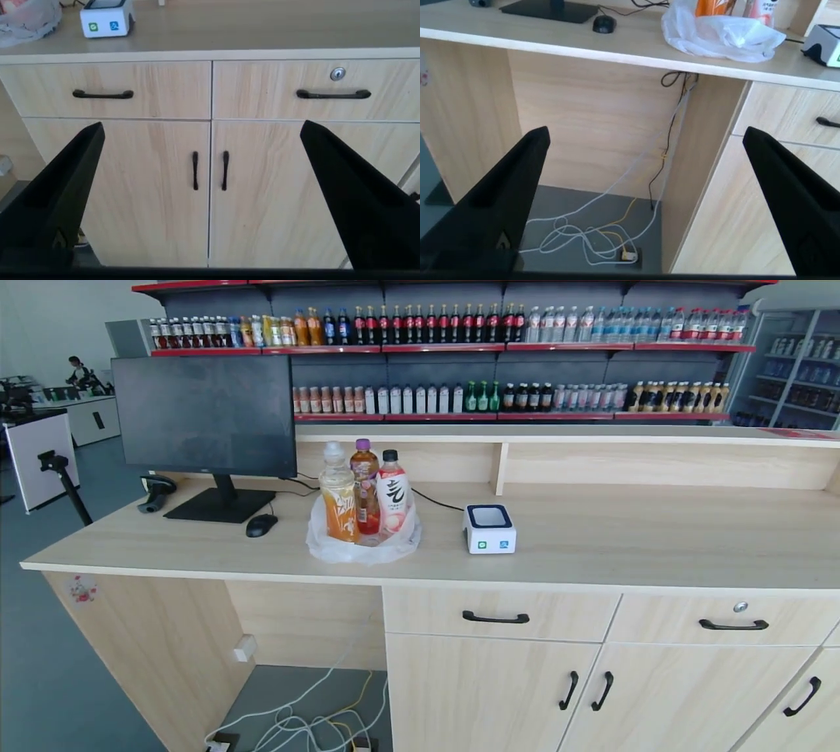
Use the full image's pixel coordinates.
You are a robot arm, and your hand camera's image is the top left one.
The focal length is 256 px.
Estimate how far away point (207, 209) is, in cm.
71.4
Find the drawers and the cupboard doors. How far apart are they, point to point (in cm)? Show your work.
Drawers: at (103, 89), depth ≈ 48.1 cm
Cupboard doors: at (264, 186), depth ≈ 63.3 cm
Offset across the image ≈ 41.1 cm
Depth offset = 63.3 - 48.1 = 15.2 cm
Distance = sqrt(offset across the image^2 + depth offset^2) = sqrt(41.1^2 + 15.2^2) = 43.8 cm
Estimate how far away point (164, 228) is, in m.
0.80
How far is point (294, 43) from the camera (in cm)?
44.1
